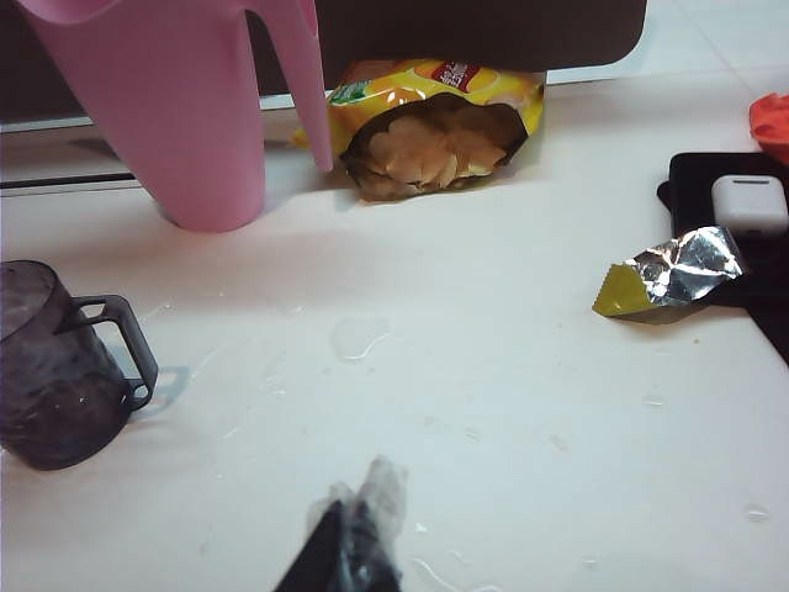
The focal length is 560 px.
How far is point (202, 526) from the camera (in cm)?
28.7
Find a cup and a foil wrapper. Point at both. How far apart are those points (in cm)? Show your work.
Cup: at (67, 397), depth: about 30.4 cm
Foil wrapper: at (656, 289), depth: about 33.4 cm
Difference across the image: about 33.7 cm
Depth difference = 33.4 - 30.4 = 3.0 cm
Total distance = sqrt(difference across the image^2 + depth difference^2) = sqrt(33.7^2 + 3.0^2) = 33.8 cm
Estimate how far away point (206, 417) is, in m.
0.34
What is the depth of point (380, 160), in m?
0.51
